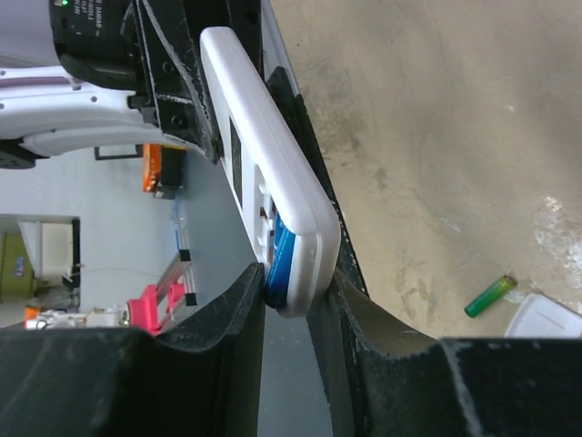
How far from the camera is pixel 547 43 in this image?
0.795 ft

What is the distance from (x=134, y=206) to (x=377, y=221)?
96.59 inches

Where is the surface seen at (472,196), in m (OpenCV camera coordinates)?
(0.140, -0.022, 0.286)

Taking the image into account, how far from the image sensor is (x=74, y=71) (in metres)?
0.267

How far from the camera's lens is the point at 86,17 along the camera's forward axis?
243 millimetres

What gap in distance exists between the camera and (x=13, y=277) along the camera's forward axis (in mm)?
1956

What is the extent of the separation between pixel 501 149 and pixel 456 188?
0.045 meters

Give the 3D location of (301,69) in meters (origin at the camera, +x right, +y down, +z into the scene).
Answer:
(0.004, -0.211, 0.489)

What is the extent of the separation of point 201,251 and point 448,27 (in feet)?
2.063

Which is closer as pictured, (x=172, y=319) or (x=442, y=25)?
(x=442, y=25)

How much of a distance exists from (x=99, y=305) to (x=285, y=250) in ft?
7.919

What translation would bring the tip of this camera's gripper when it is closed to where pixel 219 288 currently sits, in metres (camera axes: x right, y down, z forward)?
(-0.151, 0.106, 0.546)

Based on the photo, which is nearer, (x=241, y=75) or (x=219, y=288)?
(x=241, y=75)

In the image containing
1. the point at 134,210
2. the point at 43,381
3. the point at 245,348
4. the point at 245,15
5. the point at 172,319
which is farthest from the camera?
the point at 134,210

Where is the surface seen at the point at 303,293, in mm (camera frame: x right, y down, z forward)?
(2, 21, 108)

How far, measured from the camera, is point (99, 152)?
2.421 m

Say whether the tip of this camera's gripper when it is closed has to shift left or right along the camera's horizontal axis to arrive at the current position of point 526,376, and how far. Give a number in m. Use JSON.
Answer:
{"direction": "right", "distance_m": 0.022}

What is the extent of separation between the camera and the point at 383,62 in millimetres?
366

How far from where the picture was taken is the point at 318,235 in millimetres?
92

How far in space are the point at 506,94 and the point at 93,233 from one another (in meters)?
2.500

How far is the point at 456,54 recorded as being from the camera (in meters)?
0.298

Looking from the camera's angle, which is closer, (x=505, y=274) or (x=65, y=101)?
(x=505, y=274)

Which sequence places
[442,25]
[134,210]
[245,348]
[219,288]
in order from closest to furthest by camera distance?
[245,348], [442,25], [219,288], [134,210]

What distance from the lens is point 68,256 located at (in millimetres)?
2147

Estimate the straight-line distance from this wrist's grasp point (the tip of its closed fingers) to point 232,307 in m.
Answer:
0.059

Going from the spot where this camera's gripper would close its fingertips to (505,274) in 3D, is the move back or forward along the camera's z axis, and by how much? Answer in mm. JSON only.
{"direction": "forward", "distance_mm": 113}

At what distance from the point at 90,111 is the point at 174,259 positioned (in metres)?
0.561
